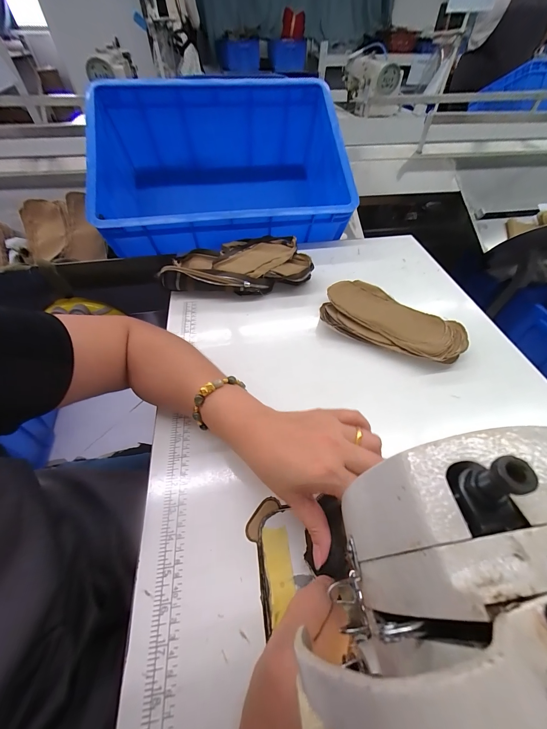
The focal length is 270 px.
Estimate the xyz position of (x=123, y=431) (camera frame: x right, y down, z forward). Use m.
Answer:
(-0.391, 0.174, 0.712)

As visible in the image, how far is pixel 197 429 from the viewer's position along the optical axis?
334mm

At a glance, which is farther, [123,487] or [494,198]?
[494,198]

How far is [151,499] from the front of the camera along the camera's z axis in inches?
11.19

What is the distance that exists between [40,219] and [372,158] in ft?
3.061

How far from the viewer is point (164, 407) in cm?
33.3

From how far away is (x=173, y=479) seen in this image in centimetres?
29.9

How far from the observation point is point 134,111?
23.68 inches

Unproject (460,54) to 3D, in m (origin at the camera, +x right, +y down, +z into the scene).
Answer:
(0.997, -1.651, 1.448)

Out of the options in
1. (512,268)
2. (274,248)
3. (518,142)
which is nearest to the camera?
(274,248)

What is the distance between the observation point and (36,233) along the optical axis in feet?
2.012

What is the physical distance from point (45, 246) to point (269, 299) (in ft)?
1.799

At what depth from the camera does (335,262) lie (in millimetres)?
557

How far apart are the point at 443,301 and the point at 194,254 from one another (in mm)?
468

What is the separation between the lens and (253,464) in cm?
25.0

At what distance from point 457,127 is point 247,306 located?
950mm

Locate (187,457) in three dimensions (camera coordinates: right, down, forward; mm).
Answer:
(-99, 107, 313)

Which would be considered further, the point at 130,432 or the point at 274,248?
the point at 130,432

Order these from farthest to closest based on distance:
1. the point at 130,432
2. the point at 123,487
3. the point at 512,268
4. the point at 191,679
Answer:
the point at 512,268, the point at 130,432, the point at 123,487, the point at 191,679

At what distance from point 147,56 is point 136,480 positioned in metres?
1.847

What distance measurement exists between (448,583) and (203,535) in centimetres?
24.8

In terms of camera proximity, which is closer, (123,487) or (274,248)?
(123,487)

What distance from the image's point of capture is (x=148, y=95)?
0.587 metres
